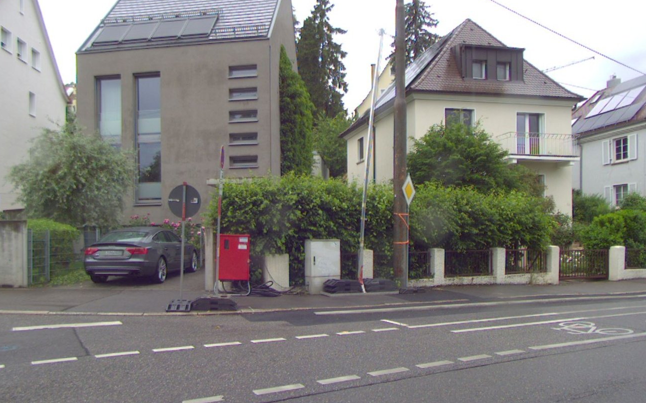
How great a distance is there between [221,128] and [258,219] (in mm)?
7963

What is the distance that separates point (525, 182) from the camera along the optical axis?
20.5 meters

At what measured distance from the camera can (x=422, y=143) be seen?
2064 centimetres

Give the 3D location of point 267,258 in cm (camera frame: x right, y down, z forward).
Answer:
(-128, 125, 1105)

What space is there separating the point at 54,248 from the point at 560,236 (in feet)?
74.6

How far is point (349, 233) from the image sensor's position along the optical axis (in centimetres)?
1271

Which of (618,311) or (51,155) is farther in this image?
(51,155)

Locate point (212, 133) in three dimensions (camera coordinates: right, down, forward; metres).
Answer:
(-4.23, -2.47, 18.60)

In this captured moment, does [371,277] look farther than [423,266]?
No

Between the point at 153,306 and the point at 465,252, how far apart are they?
10048mm

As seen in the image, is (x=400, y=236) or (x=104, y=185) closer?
(x=400, y=236)

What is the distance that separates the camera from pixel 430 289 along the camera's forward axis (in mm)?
12462

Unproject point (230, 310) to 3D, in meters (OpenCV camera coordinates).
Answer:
(-1.64, 1.86, 8.53)

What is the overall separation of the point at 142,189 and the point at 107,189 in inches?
136

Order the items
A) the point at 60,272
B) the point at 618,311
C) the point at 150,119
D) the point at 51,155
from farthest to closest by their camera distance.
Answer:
the point at 150,119 → the point at 51,155 → the point at 60,272 → the point at 618,311

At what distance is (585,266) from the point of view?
1898cm

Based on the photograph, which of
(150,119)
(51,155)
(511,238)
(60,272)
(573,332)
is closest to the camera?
(573,332)

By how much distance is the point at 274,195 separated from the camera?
453 inches

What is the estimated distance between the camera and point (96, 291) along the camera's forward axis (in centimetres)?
996

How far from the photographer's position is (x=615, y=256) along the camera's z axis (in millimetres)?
18135

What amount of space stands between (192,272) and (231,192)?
137 inches

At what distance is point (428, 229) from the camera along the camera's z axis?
13651 mm

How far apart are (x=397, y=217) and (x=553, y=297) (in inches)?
162
